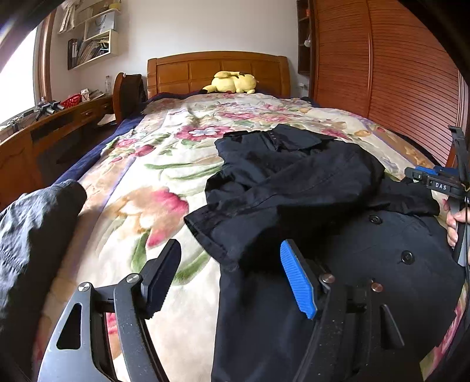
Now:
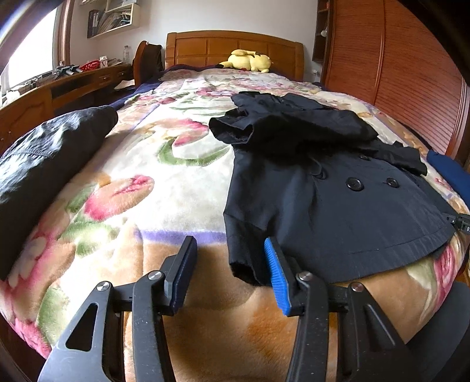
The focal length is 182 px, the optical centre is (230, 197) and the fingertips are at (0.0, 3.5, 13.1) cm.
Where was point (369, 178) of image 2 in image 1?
[381, 260]
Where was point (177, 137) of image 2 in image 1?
[151, 230]
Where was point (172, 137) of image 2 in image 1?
[145, 231]
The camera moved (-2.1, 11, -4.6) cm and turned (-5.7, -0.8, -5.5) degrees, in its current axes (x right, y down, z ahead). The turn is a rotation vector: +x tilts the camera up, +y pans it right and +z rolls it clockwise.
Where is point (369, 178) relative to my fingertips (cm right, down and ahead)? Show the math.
Same point in image 1: (381, 260)
Lens distortion: too large to triangulate
Estimated depth ≈ 20.5 cm
Right of the camera ≈ 20.2 cm
Down from the camera ≈ -2.8 cm
Offset = (right, down, depth) - fingertips = (20.2, -2.8, 20.5) - (0.0, 3.5, 13.1) = (20.2, -6.3, 7.4) cm
Between the fingers? no
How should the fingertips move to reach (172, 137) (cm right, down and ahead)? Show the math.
Same point in image 1: (145, 231)
Lens distortion: too large to triangulate
Estimated depth ≈ 28.1 cm
Right of the camera ≈ -9.6 cm
Down from the camera ≈ -9.9 cm
Offset = (right, down, depth) - fingertips = (-9.6, -9.9, 28.1) - (0.0, 3.5, 13.1) = (-9.6, -13.4, 15.0) cm
Between the fingers? no
